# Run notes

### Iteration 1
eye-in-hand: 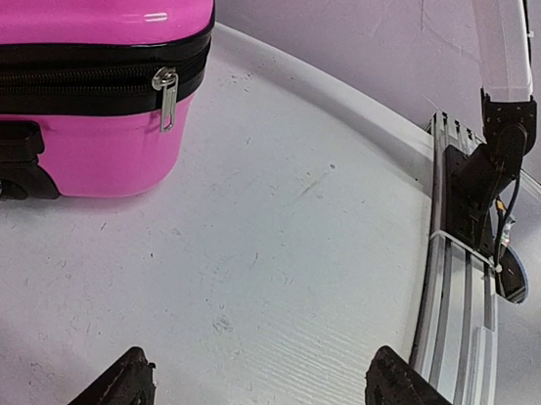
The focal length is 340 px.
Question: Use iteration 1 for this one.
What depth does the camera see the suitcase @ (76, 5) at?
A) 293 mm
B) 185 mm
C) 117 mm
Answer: C)

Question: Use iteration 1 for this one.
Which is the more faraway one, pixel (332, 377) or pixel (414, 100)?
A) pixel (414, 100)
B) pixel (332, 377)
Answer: A)


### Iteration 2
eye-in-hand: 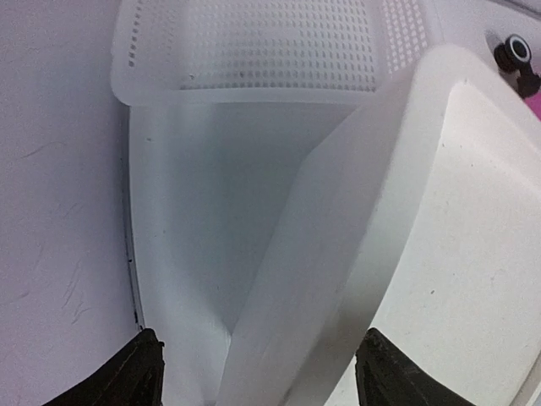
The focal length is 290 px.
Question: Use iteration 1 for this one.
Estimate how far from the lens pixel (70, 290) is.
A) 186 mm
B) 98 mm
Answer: A)

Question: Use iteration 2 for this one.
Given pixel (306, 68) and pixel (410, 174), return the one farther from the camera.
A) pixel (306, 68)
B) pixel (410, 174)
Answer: A)

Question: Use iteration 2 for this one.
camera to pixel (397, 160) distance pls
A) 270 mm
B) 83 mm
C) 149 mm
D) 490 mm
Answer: B)

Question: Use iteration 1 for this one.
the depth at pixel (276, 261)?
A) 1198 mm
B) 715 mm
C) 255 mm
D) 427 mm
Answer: C)

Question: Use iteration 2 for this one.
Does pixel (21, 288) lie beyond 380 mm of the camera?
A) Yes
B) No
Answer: B)

